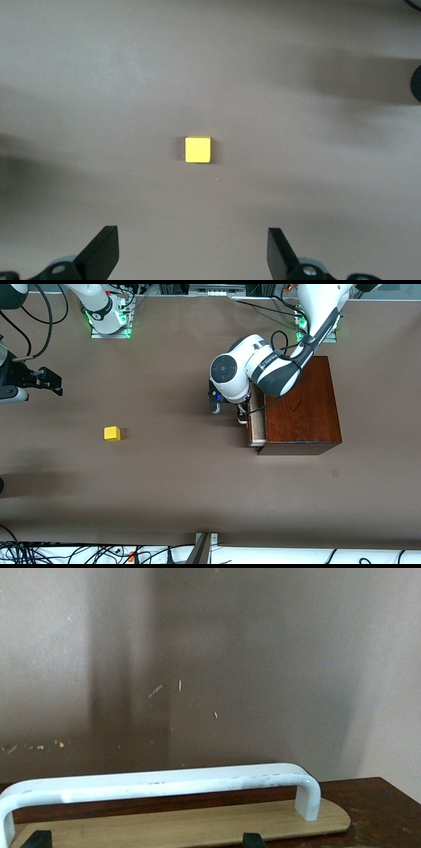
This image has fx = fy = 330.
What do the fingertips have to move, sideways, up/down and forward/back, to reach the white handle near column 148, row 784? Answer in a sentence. Relative to the gripper's fingertips, the white handle near column 148, row 784 is positioned 0.1 cm to the right, 3.0 cm up and 0.1 cm back.
